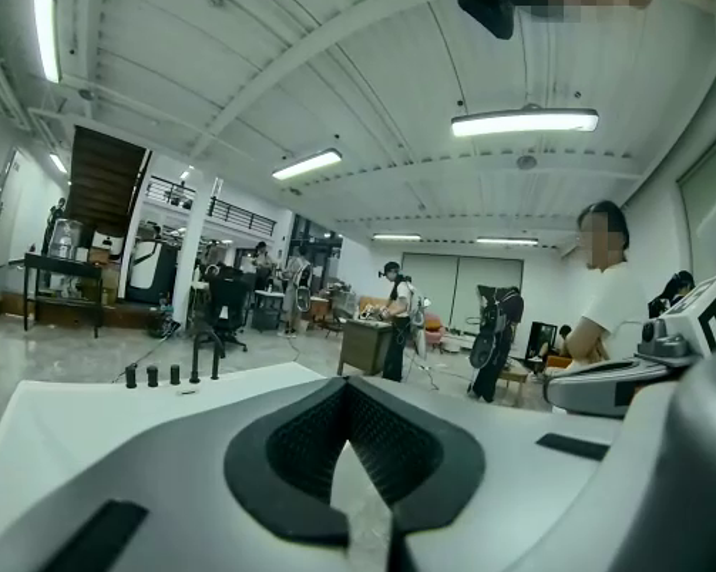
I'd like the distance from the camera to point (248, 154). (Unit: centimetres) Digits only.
258.6
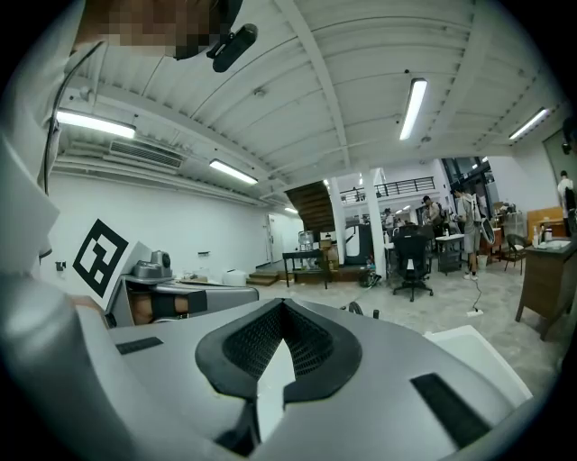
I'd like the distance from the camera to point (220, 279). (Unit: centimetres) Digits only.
303.0
